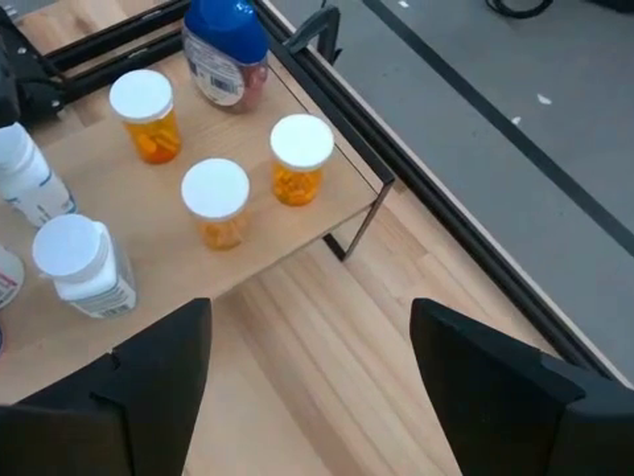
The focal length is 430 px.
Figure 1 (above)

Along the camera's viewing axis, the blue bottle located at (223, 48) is 31.8 centimetres out.
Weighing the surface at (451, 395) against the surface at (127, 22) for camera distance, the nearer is the surface at (451, 395).
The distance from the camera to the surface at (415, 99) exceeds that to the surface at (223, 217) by 146.3 centimetres.
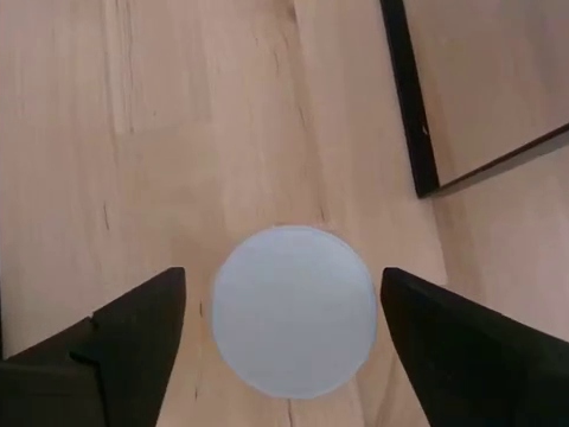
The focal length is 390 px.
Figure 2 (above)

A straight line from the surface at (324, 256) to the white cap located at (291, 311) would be 1.7 centimetres long.
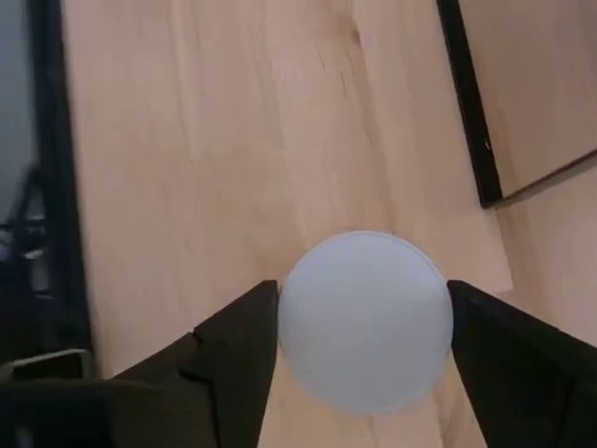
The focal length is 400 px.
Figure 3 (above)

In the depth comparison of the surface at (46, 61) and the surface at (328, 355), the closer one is the surface at (328, 355).
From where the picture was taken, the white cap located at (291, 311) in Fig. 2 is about 9.8 centimetres away.
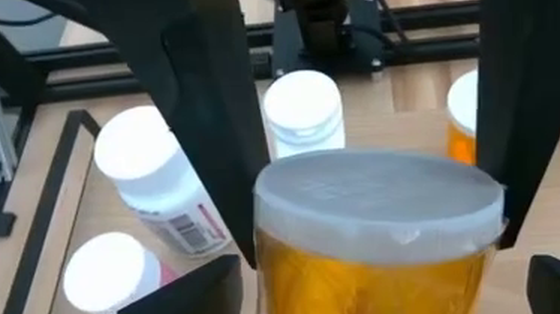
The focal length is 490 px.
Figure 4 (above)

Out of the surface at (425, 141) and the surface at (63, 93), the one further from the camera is the surface at (63, 93).
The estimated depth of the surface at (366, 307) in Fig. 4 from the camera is 7.6 centimetres.
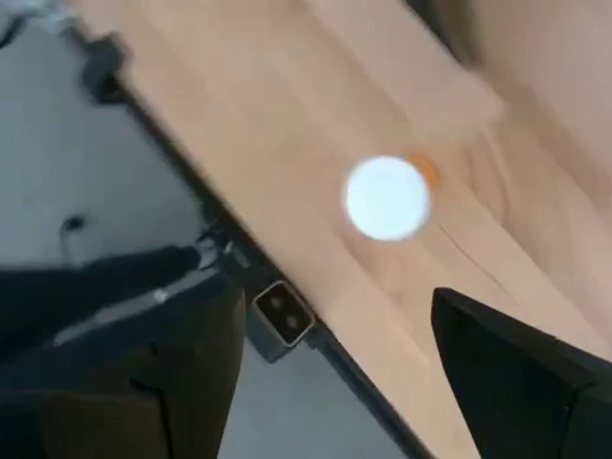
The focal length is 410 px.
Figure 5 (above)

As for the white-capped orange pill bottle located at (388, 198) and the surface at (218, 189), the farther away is the surface at (218, 189).
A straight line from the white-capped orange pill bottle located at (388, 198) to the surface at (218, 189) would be 16.8 centimetres long.
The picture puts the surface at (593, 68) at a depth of 21.9 centimetres.
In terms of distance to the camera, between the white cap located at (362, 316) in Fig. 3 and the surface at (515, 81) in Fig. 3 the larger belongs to the surface at (515, 81) in Fig. 3.
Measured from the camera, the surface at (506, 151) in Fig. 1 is 168.9 centimetres away.
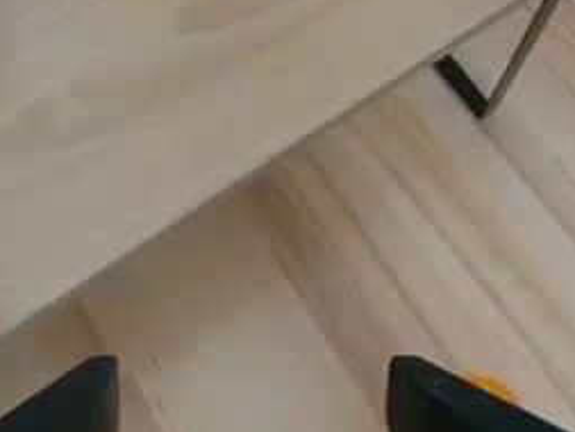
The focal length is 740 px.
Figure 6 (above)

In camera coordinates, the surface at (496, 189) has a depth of 44.5 centimetres.
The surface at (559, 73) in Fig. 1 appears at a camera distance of 189.6 centimetres.
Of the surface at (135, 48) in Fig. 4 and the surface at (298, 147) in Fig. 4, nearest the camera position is the surface at (135, 48) in Fig. 4.
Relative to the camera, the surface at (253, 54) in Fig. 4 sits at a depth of 58.5 centimetres.
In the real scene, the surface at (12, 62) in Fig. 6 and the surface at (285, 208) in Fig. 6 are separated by 18.7 centimetres, point to point.
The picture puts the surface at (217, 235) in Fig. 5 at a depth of 34.7 centimetres.
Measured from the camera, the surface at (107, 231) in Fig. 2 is 16.2 centimetres away.
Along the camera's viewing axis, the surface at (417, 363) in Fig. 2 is 9.0 centimetres out.
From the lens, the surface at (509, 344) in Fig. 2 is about 6.6 centimetres away.
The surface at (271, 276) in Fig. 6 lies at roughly 43.6 centimetres from the camera.
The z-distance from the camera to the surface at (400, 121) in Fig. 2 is 18.2 centimetres.
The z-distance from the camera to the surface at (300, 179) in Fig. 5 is 30.4 centimetres.
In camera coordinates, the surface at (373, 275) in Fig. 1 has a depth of 50.2 centimetres.
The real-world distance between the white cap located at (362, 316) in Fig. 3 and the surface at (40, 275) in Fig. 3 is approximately 16.4 centimetres.
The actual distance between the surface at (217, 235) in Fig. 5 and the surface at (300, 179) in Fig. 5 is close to 9.2 centimetres.
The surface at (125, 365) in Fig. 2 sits 6.5 centimetres from the camera.
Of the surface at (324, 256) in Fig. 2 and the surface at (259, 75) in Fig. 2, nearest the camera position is the surface at (324, 256) in Fig. 2.
